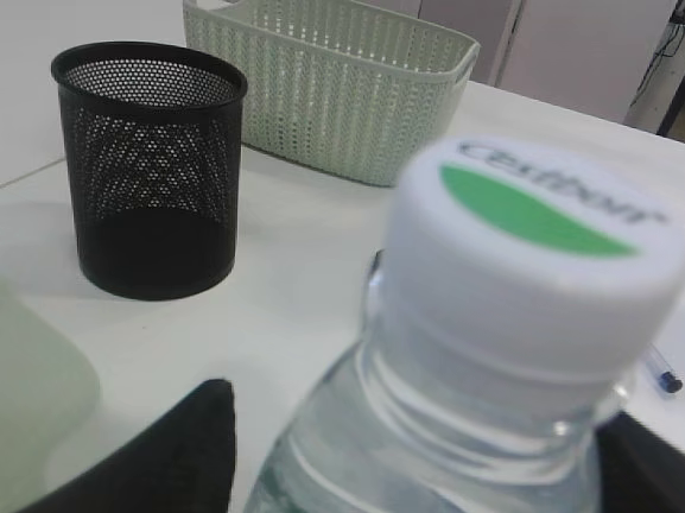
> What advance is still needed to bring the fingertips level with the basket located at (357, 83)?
I'd say 11.7 inches.
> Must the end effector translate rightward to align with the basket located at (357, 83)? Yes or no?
no
